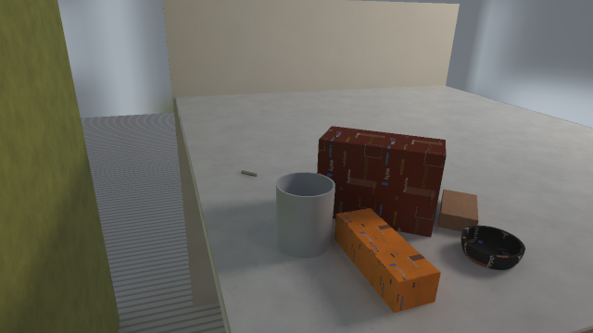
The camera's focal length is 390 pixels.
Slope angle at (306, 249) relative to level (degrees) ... 88
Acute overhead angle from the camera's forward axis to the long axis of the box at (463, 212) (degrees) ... 21
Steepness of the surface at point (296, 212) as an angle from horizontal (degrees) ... 89
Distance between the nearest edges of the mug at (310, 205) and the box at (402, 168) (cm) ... 1
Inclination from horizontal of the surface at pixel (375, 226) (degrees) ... 0
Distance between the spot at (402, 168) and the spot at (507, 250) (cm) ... 18
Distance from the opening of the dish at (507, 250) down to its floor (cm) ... 2
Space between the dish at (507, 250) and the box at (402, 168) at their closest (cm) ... 4
